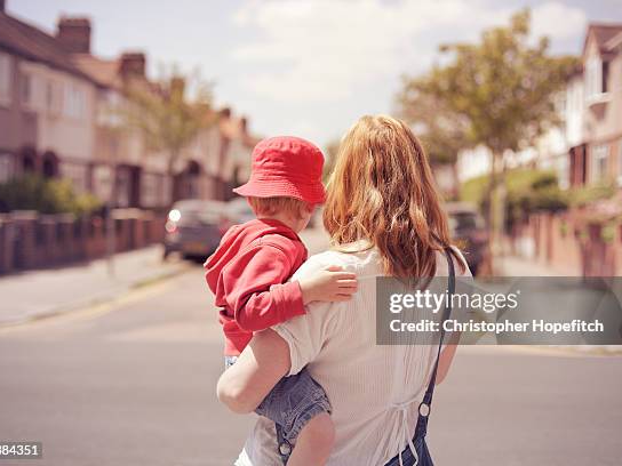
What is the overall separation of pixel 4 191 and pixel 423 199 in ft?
61.5

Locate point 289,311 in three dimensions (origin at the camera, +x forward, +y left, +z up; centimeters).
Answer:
(191, 5, -19)

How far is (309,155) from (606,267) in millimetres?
14872

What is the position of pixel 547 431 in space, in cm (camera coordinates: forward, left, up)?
(532, -160, -135)

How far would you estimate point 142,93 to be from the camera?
33083 millimetres

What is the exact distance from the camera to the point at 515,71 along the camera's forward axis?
19017 mm

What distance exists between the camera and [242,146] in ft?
236

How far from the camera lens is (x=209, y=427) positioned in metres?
5.42

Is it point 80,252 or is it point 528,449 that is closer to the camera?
point 528,449

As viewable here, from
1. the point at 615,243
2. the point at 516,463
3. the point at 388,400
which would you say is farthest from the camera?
the point at 615,243

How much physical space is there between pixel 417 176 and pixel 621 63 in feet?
72.6

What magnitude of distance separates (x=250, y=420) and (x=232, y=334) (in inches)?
147

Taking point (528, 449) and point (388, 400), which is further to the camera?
point (528, 449)

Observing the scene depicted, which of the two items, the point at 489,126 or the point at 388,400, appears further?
the point at 489,126

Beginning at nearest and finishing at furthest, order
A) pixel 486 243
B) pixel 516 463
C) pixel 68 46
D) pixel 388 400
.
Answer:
pixel 388 400
pixel 516 463
pixel 486 243
pixel 68 46

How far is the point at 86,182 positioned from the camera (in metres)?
31.2

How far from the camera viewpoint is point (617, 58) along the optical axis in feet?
75.2

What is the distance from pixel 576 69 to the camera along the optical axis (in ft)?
86.7

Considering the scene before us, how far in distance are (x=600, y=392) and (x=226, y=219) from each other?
53.4ft

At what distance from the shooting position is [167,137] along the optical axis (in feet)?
108

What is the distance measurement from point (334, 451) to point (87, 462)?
2.92 meters

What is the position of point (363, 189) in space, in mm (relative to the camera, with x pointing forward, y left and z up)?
(2072, -138, 116)

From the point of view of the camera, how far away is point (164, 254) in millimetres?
20886
